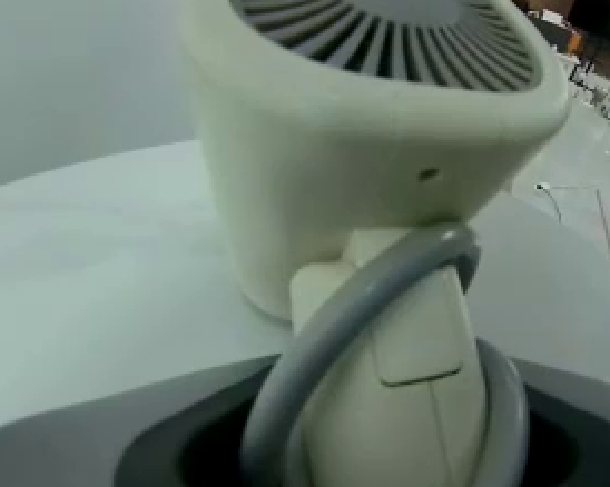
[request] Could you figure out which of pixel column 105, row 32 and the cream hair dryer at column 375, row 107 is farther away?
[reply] pixel column 105, row 32
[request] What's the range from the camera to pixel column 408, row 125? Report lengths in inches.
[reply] 1.9 inches
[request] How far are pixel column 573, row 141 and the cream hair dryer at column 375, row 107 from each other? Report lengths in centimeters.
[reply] 399.8 centimeters
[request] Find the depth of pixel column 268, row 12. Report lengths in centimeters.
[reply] 6.1 centimeters
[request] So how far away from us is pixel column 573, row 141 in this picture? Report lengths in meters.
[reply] 2.720 meters
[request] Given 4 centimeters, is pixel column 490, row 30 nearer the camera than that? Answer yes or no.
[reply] no
